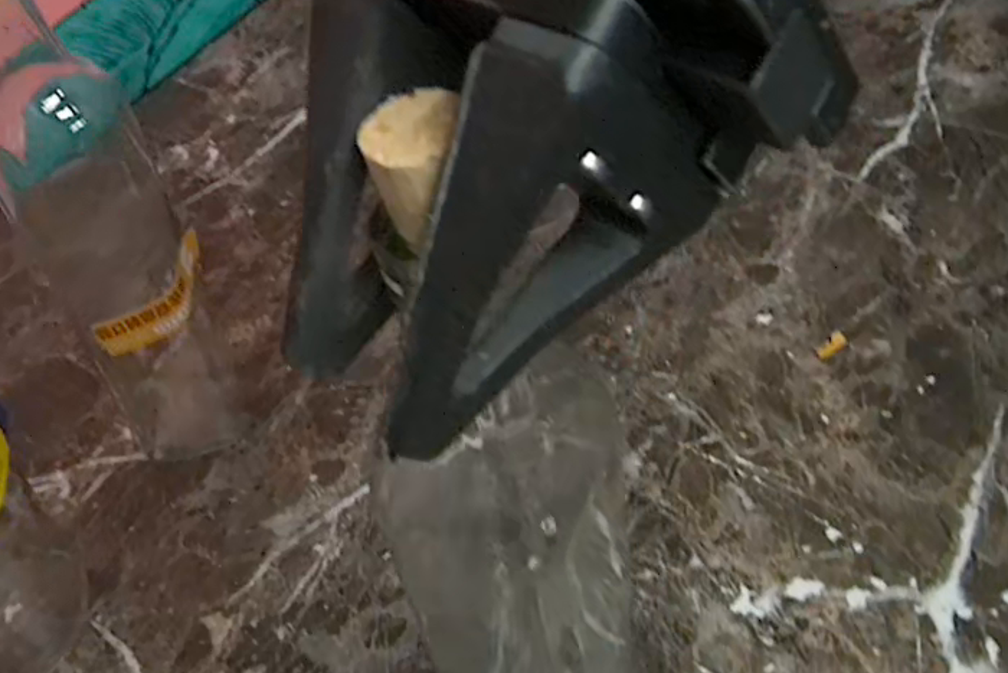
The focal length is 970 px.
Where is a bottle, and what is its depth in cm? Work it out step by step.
Location: (110, 248)
Edge pixels: (1, 204), (139, 136)
Span in the image = √((139 - 1)² + (204 - 136)²) = 154 px
Real span ≈ 5.9 cm
Distance from the camera = focal length · real span / span in the image = 970 · 5.9 / 154 = 37.2 cm
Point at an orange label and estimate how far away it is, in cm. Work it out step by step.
Location: (147, 326)
Edge pixels: (112, 354), (197, 266)
Span in the image = √((197 - 112)² + (354 - 266)²) = 122 px
Real span ≈ 5.2 cm
Distance from the camera = focal length · real span / span in the image = 970 · 5.2 / 122 = 41.3 cm
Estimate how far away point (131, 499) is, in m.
0.489
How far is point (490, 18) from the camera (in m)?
0.169
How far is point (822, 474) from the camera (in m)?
0.431
